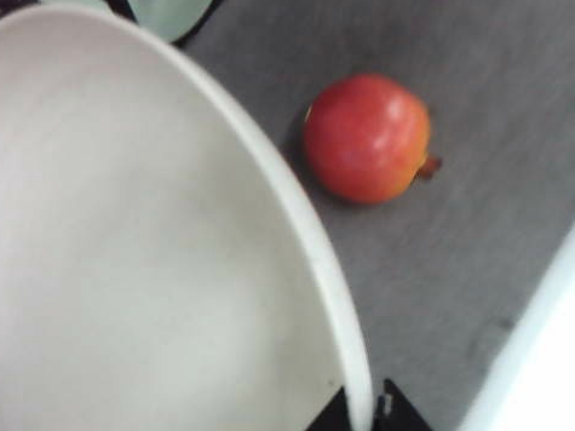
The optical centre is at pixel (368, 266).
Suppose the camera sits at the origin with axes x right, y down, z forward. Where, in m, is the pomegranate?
(0.000, -0.081, 0.321)

